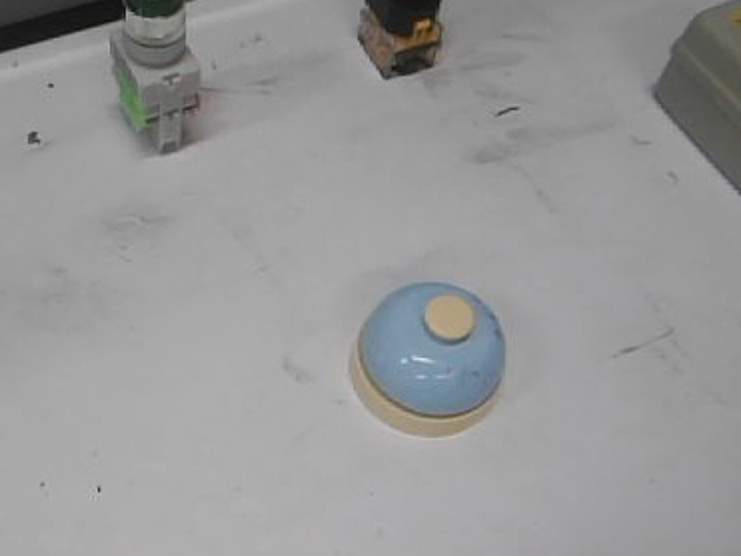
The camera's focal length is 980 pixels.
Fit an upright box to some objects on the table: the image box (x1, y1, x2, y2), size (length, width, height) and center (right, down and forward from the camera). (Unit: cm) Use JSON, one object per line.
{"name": "blue dome button", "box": [352, 282, 505, 436], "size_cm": [5.7, 4.6, 4.3], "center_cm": [2.1, 3.6, 40.0]}

